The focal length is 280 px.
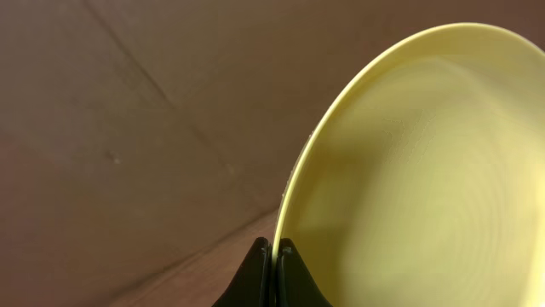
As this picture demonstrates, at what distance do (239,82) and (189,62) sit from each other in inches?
2.34

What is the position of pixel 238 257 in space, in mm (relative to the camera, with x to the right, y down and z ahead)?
(-57, 160, 431)

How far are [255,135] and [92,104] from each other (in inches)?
7.40

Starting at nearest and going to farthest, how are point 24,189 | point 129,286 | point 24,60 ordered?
point 24,60
point 24,189
point 129,286

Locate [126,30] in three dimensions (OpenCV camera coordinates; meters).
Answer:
(-0.142, -0.119, 0.264)

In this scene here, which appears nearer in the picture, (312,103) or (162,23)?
(162,23)

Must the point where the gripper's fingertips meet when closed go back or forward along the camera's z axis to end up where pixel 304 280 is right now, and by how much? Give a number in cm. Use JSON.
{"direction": "back", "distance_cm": 3.0}

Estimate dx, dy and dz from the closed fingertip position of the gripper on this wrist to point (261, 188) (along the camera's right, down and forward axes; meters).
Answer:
(-0.018, 0.020, 0.334)

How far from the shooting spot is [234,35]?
0.293 metres

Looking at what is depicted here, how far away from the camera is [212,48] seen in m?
0.294

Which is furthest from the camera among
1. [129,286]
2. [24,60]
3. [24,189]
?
[129,286]

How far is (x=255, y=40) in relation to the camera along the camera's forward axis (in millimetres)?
301

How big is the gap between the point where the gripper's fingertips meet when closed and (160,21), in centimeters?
26.1

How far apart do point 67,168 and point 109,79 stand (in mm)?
129

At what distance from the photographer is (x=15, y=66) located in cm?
25.7

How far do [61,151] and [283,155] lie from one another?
0.272 meters

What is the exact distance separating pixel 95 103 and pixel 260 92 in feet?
0.593

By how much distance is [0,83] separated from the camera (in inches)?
10.33

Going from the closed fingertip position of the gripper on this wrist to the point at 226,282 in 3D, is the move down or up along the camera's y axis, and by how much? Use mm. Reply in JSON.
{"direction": "down", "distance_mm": 157}

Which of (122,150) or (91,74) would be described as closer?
(91,74)

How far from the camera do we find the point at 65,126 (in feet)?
0.982

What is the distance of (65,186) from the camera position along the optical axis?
13.41 inches

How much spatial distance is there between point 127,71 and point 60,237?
0.892 feet

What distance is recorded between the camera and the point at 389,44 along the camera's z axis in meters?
0.346

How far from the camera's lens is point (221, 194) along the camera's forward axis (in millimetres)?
415

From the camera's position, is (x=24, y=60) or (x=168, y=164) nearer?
(x=24, y=60)

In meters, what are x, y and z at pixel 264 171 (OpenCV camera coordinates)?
(-0.015, 0.026, 0.411)
